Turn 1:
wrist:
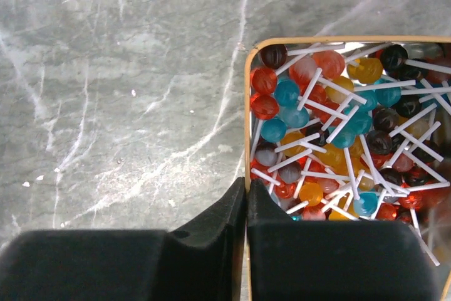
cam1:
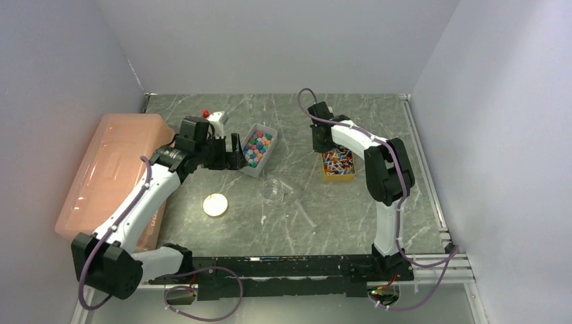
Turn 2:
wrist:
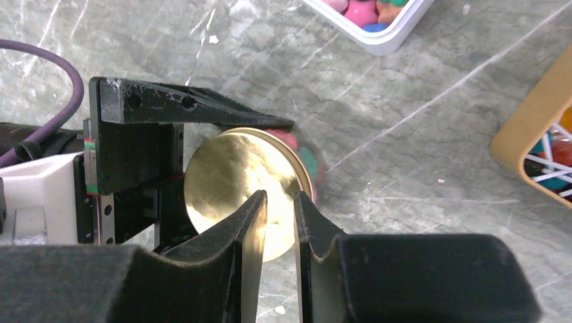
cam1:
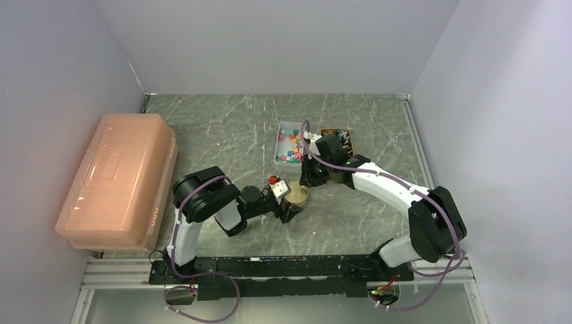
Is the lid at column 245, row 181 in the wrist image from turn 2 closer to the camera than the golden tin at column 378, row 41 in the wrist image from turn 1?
no
